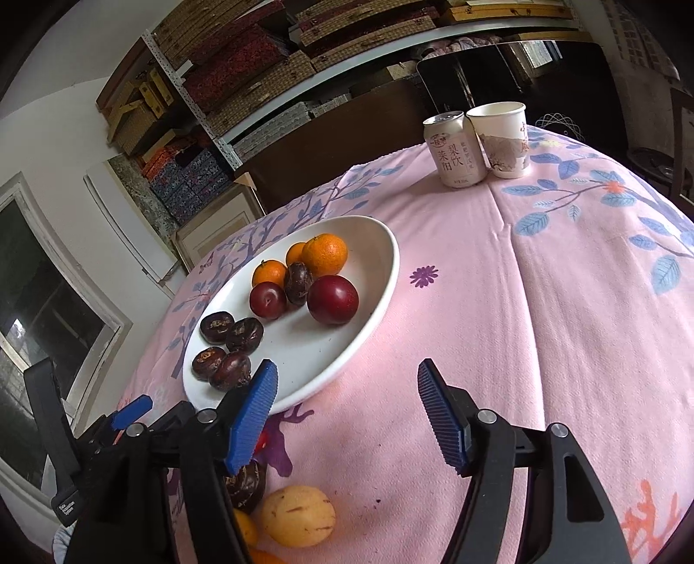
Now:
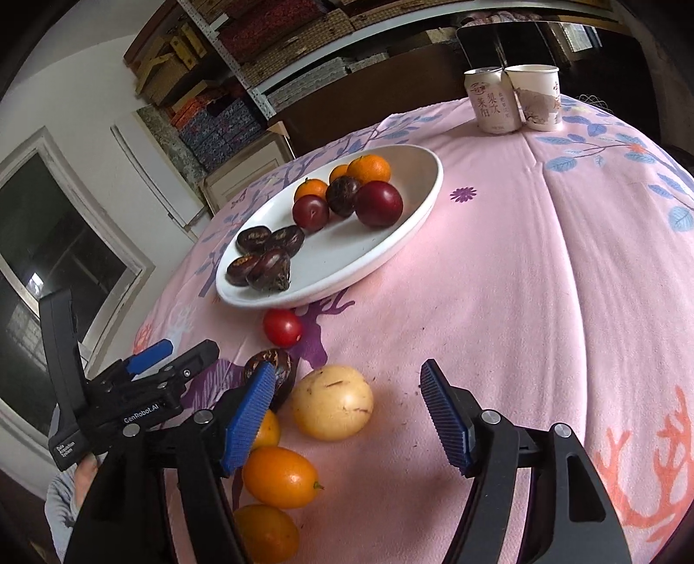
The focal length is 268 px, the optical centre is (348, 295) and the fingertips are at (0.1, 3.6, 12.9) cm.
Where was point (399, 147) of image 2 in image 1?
[356, 218]
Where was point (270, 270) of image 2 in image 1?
[230, 377]
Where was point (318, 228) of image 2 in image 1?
[276, 317]
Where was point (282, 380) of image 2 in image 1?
[253, 488]
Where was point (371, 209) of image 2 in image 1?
[325, 308]
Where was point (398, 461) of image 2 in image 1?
[361, 563]
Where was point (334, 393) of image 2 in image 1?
[295, 518]
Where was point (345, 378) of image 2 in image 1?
[304, 503]
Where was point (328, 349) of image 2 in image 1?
[293, 458]
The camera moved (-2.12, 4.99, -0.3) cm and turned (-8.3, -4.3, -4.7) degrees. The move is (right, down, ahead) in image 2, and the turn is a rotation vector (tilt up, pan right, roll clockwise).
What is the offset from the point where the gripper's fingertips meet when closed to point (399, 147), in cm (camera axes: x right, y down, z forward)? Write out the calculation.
Same point in image 1: (356, 218)
Lens distortion: too large to triangulate
Depth ≈ 27.2 cm
Right of the camera ≈ 5.8 cm
Down from the camera ≈ -17.1 cm
Offset = (right, down, depth) − fingertips = (5.8, -17.1, 27.2) − (0.1, 3.6, 12.9) = (5.7, -20.7, 14.3) cm
Would the fingertips close on that exact spot? no
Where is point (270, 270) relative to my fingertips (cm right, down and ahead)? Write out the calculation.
Same point in image 1: (230, 377)
Lens distortion: too large to triangulate
Depth ≈ 21.4 cm
Right of the camera ≈ -6.4 cm
Down from the camera ≈ -2.1 cm
Offset = (right, down, depth) − fingertips = (-6.4, -2.1, 21.4) − (0.1, 3.6, 12.9) = (-6.5, -5.7, 8.5) cm
Would the fingertips close on that exact spot? no
